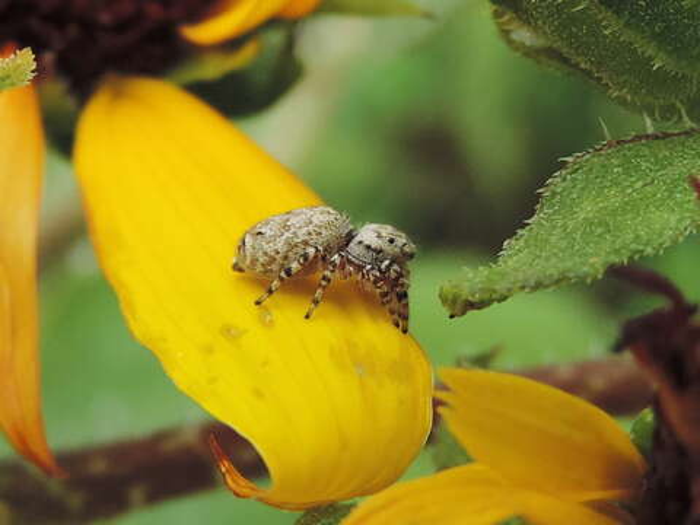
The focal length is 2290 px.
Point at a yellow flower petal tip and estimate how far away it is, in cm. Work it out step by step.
Position in the image: (210, 315)
Edges: (94, 96), (382, 487)
Size in pixels = √((382 - 94)² + (487 - 96)²) = 486 px
True size ≈ 1.6 cm
Distance = focal length × true size / size in pixels = 2290 × 1.6 / 486 = 7.5 cm
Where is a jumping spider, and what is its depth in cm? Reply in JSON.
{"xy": [330, 255], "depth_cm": 7.7}
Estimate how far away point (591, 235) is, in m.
0.064
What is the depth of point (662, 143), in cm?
6.8
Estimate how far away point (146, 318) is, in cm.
7.4
